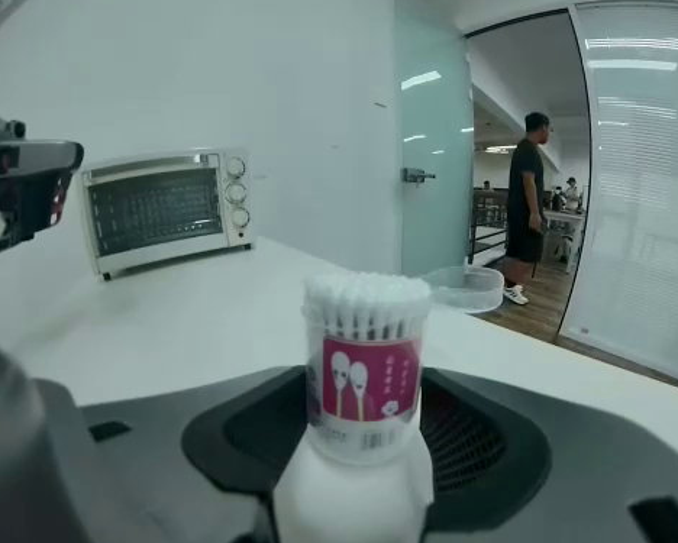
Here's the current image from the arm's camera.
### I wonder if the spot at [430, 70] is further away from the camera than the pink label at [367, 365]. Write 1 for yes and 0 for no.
1

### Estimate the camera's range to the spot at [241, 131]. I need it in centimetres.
75.5

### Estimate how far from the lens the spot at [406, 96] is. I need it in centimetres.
93.8

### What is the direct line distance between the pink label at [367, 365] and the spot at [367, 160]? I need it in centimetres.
119.4

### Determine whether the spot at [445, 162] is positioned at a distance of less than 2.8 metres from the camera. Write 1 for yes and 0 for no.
1

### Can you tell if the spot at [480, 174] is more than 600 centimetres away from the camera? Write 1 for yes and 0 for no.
0

